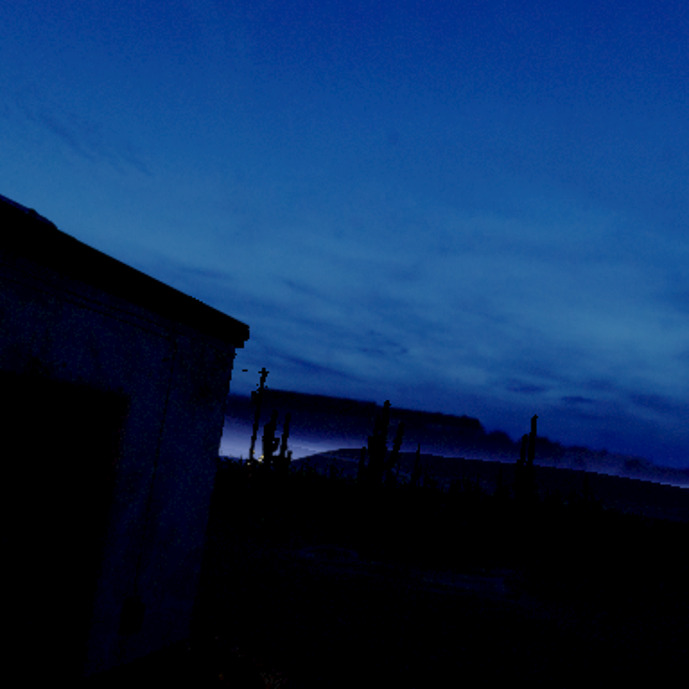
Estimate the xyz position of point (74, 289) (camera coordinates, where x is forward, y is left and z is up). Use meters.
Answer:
(4.76, 2.01, 0.39)

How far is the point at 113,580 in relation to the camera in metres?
5.12

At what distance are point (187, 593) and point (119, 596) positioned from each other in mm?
967

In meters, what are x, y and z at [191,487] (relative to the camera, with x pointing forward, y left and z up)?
(6.02, 1.55, -1.47)

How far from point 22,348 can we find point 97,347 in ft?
2.09

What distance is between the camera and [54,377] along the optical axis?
4604 millimetres

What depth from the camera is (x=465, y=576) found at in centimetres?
1936

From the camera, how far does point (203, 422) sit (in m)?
6.18

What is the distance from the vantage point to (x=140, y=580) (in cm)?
541

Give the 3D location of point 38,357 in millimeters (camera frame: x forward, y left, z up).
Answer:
(4485, 2162, -118)

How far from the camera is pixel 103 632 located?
5016mm

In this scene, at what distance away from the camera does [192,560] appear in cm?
607

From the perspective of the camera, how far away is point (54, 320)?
4.60 metres

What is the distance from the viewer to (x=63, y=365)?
15.3 ft
